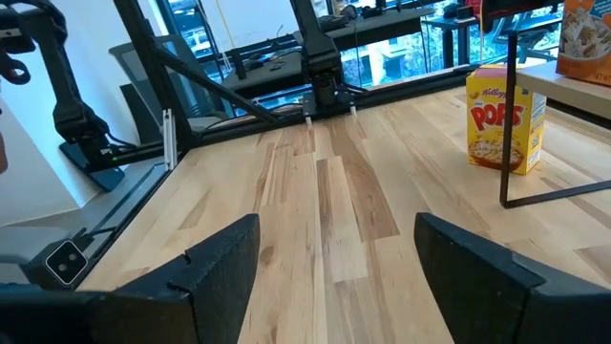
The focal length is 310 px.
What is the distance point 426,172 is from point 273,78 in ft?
2.56

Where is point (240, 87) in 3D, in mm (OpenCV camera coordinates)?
(-251, -299, 1087)

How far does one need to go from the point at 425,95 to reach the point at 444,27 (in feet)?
6.88

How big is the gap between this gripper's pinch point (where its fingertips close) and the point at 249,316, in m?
0.23

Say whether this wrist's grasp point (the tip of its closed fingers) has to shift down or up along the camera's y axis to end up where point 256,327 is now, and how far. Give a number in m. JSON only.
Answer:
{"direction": "down", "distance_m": 0.121}

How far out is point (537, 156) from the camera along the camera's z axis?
38.7 cm

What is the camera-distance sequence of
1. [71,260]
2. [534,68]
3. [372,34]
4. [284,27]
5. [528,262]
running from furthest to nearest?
1. [284,27]
2. [372,34]
3. [71,260]
4. [534,68]
5. [528,262]

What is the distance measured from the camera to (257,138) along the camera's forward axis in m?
0.74

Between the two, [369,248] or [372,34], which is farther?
[372,34]

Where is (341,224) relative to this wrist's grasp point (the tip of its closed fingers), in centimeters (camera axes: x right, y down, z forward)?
(2.6, 4.5, 27.2)

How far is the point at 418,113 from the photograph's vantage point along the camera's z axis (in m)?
0.64

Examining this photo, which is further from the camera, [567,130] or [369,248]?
[567,130]

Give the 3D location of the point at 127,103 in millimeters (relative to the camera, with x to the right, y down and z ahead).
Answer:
(-1772, -661, 2955)

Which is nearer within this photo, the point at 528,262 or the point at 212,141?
the point at 528,262

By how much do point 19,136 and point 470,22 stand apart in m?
3.40

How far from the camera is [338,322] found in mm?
264

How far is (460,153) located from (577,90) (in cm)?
25.7

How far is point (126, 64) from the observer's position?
1.34 m

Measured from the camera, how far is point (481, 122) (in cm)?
38.8

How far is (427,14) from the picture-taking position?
1.06 meters

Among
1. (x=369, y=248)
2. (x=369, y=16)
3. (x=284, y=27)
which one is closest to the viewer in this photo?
(x=369, y=248)

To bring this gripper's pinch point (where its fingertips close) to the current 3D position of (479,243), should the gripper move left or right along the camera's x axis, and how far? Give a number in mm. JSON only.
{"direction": "right", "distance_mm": 33}

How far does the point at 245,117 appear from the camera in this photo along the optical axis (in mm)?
857

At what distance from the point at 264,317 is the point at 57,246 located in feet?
0.97

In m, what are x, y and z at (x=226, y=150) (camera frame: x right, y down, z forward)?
(-0.194, -0.050, 0.707)

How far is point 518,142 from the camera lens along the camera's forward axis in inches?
14.29

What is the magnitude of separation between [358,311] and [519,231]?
18.0cm
